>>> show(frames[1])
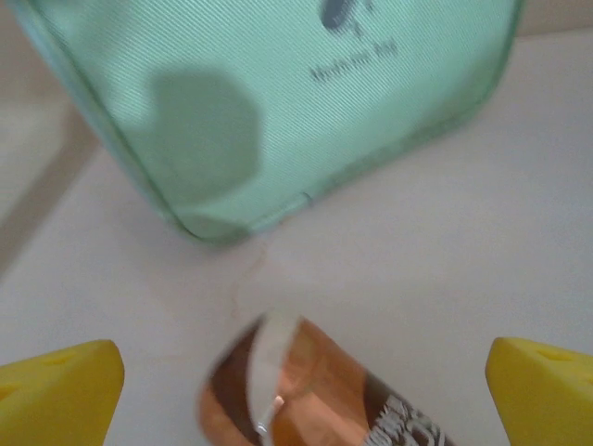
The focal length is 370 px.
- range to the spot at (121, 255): 26 centimetres
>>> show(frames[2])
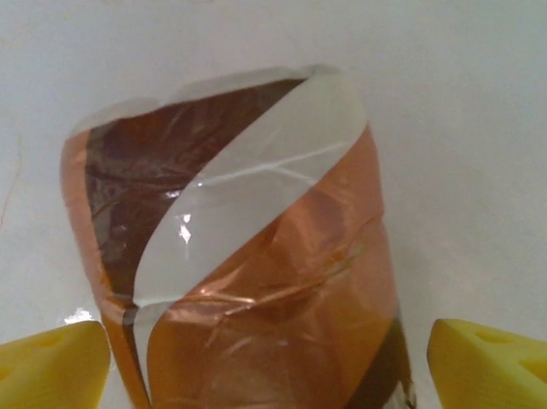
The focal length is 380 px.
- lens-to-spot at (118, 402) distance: 11 centimetres
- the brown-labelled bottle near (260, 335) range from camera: 5 centimetres
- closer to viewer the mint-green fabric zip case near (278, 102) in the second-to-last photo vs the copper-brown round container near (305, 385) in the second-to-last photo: the copper-brown round container
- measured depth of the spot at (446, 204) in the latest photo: 11 centimetres
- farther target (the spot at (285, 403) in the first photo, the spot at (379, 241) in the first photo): the spot at (379, 241) in the first photo
